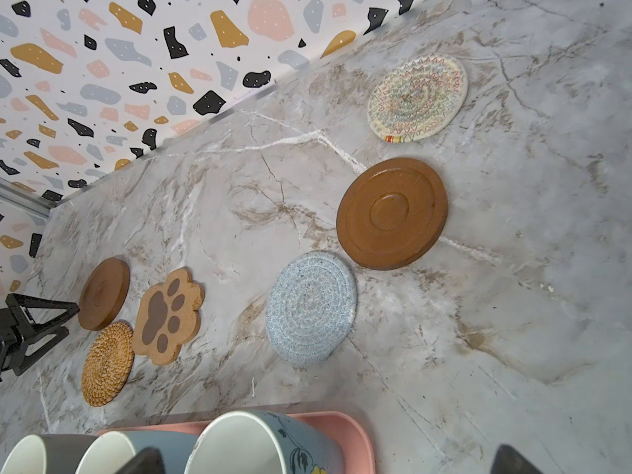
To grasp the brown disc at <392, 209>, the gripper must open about 108 millimeters.
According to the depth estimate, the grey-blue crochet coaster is 334 millimeters from the camera.
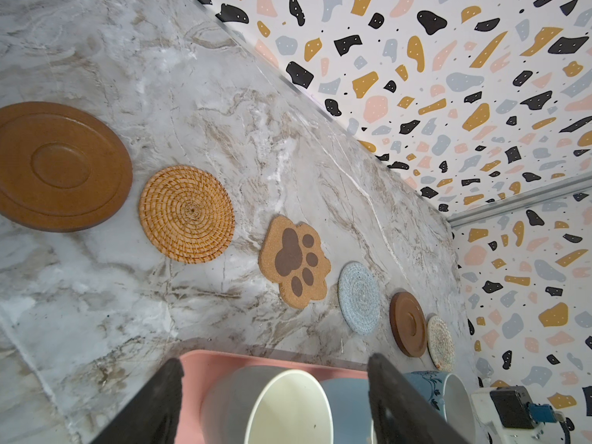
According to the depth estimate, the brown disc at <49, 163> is 221 millimeters from the camera.
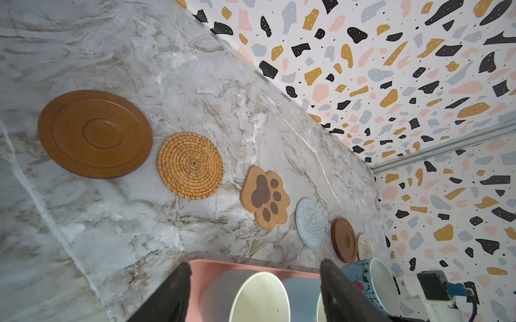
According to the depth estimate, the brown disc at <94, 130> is 225 millimeters from the camera.
